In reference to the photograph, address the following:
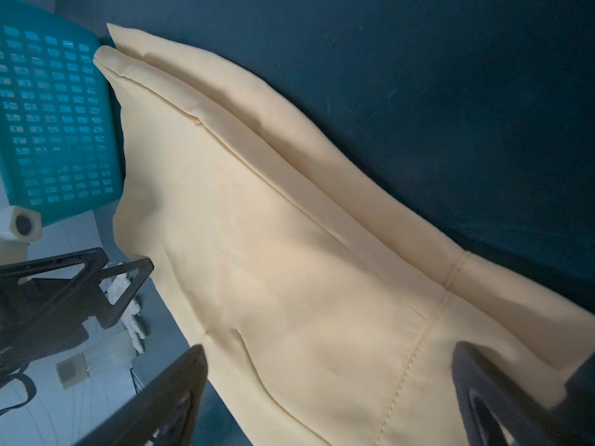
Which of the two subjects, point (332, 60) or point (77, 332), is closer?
point (332, 60)

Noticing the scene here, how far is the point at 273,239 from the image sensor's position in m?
0.145

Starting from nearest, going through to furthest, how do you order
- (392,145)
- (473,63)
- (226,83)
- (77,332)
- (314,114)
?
(473,63) < (392,145) < (314,114) < (226,83) < (77,332)

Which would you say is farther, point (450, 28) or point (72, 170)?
point (72, 170)

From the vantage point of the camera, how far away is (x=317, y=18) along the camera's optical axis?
112 mm

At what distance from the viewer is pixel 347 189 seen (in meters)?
0.112

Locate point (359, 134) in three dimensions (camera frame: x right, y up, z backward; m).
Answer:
(0.028, 0.037, -0.108)

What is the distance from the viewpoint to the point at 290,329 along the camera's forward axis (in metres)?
0.149

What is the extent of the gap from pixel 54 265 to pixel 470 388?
0.296 meters

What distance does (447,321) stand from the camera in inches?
3.32

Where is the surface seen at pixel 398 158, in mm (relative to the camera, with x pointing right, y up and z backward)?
(42, 25, -97)

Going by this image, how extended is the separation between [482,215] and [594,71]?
0.045 meters

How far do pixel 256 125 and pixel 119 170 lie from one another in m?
0.292

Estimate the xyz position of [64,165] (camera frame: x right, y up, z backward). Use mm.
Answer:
(-252, 59, -310)

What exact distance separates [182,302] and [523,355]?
10.29 inches

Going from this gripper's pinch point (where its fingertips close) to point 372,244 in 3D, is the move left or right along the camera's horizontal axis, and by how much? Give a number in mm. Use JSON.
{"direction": "right", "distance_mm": 21}

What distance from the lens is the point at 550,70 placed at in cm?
6.1

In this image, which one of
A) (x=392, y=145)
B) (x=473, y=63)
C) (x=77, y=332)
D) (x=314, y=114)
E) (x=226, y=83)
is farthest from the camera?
(x=77, y=332)

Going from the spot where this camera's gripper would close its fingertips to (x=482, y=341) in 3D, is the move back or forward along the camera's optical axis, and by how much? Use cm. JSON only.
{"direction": "back", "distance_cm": 1.8}

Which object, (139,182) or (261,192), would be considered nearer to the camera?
(261,192)

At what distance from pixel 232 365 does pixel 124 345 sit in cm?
49.9

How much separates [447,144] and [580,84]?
0.115ft

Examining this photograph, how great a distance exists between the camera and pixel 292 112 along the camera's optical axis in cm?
12.9

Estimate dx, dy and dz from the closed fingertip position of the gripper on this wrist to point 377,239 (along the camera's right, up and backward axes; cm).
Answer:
(2.3, 4.1, -0.9)

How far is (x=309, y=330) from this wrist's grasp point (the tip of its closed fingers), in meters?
0.042

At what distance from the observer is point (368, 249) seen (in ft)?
0.339

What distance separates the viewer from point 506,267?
7.7cm
